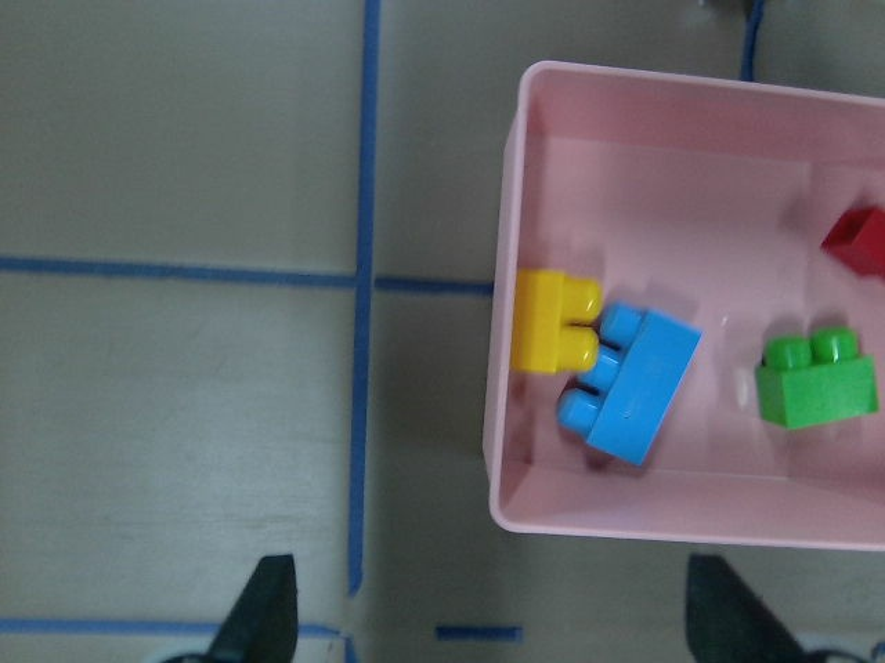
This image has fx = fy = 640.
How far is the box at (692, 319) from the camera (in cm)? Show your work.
Actual size: about 23.6 cm
Edge pixels: (680, 540), (707, 81)
Size in the image = sqrt((707 - 680)^2 + (540 - 81)^2) = 460 px
Depth = focal length * actual size / size in the image = 640 * 23.6 / 460 = 32.8 cm
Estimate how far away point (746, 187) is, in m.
0.436
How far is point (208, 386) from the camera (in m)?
0.423
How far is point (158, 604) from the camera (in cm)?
43.0
